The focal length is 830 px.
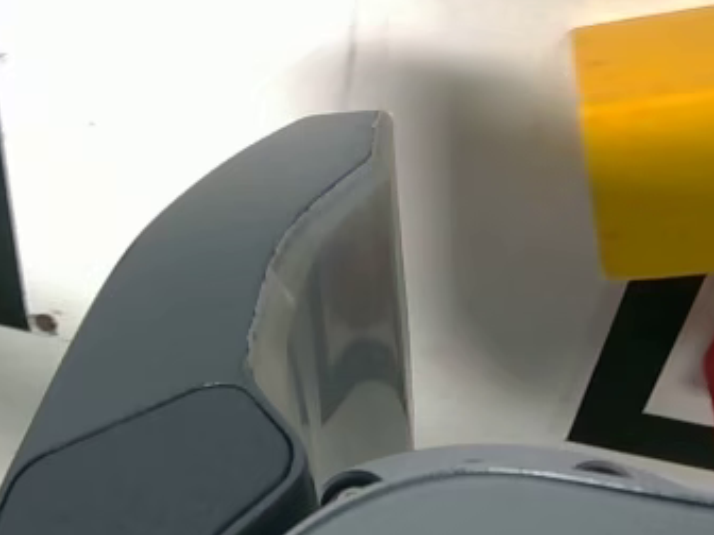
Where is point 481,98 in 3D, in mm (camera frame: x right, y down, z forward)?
(29, -40, 191)

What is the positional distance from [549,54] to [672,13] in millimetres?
27

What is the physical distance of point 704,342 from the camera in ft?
0.732

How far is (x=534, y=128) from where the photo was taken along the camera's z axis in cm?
19.3

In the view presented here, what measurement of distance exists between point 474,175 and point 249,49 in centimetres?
6.3

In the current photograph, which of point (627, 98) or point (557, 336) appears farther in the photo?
point (557, 336)

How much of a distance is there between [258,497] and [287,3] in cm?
14.2

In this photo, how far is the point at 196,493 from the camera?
0.069 m

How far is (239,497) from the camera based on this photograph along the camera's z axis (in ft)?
0.222

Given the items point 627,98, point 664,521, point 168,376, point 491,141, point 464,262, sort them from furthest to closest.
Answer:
1. point 464,262
2. point 491,141
3. point 627,98
4. point 168,376
5. point 664,521

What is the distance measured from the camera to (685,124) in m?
0.146

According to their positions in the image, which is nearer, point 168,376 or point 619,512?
point 619,512

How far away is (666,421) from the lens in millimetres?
242

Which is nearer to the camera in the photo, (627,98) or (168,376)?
(168,376)

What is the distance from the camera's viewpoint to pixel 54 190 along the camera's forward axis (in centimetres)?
23.0

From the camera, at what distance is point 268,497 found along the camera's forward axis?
68mm

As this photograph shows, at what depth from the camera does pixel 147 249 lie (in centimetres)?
9.5

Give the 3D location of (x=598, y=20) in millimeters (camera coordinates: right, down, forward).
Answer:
(53, -54, 175)

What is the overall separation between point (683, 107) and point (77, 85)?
145mm

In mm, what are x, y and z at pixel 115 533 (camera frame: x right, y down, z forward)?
(-19, 21, 67)

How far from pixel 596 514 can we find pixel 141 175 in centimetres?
18.4

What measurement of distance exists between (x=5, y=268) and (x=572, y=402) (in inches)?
6.80

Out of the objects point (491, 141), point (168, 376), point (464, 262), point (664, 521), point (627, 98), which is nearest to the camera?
point (664, 521)
